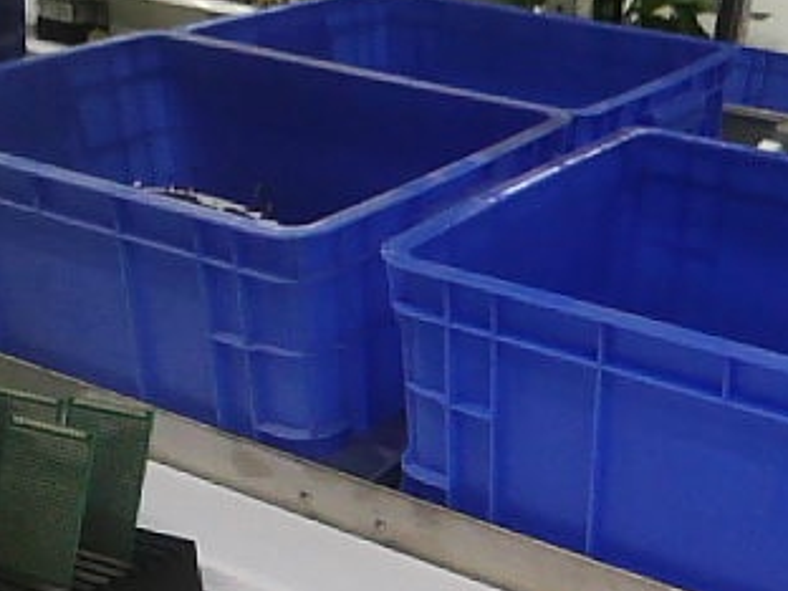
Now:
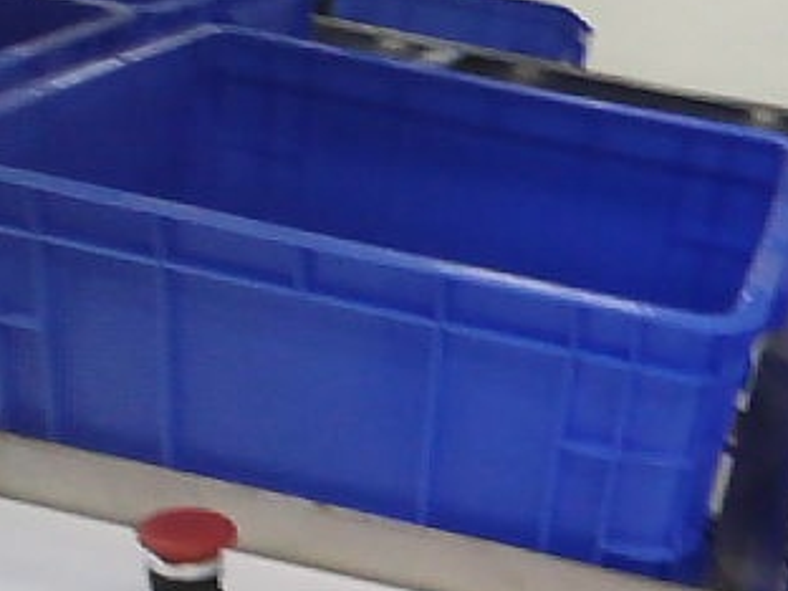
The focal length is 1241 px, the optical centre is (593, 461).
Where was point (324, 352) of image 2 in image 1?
[743, 460]
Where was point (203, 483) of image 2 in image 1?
[619, 575]
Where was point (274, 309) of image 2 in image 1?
[699, 417]
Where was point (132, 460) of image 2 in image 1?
[552, 544]
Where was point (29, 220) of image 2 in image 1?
[489, 324]
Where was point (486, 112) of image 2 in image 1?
out of view
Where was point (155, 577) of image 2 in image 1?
out of view
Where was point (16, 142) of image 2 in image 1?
[476, 247]
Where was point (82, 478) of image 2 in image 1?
[507, 557]
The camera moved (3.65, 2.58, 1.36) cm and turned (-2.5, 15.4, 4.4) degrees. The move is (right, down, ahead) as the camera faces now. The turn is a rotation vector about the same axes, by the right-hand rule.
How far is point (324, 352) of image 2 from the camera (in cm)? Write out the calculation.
Match in image 1: (743, 460)
Lens distortion: small
Corrected for the turn = (743, 460) rotated by (2.5, -15.4, -4.4) degrees = (405, 407)
Parallax in x = 405 - 324 = 81 px
Pixels from centre = 405 - 593 = -188 px
Depth = (focal length * move right - pixels from centre * move ahead) / parallax = (1241 * 3.65 - (-188) * 1.36) / 81 = (4529.65 - (-255.68)) / 81 = 4785.33 / 81 = 59.1 cm
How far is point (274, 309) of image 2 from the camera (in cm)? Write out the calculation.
Match in image 1: (699, 417)
Lens distortion: small
Corrected for the turn = (699, 417) rotated by (2.5, -15.4, -4.4) degrees = (357, 366)
Parallax in x = 357 - 274 = 83 px
Pixels from centre = 357 - 593 = -236 px
Depth = (focal length * move right - pixels from centre * move ahead) / parallax = (1241 * 3.65 - (-236) * 1.36) / 83 = (4529.65 - (-320.96)) / 83 = 4850.61 / 83 = 58.4 cm
